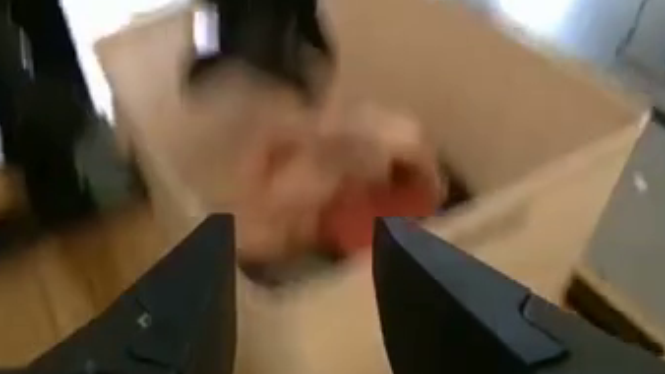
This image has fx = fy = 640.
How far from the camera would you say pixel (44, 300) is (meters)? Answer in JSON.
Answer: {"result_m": 0.610}
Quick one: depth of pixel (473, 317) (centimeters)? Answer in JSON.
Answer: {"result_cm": 7.4}
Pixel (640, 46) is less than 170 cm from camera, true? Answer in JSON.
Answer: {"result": false}
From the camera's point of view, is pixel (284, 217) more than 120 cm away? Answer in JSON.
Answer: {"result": false}
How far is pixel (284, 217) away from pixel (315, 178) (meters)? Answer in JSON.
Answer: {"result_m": 0.046}
